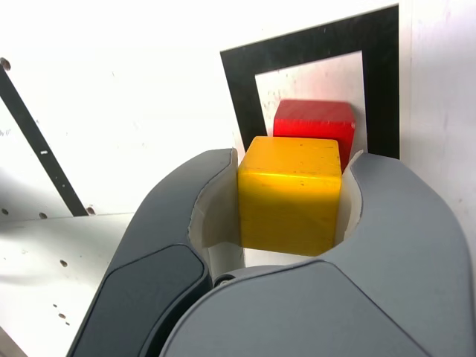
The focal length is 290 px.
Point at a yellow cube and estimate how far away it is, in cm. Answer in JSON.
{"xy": [288, 175], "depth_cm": 10.6}
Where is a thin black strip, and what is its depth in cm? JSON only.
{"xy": [63, 184], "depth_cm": 26.6}
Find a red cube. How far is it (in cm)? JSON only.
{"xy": [317, 119], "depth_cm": 14.3}
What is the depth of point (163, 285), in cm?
6.5
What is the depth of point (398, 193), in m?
0.079
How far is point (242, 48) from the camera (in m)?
0.172
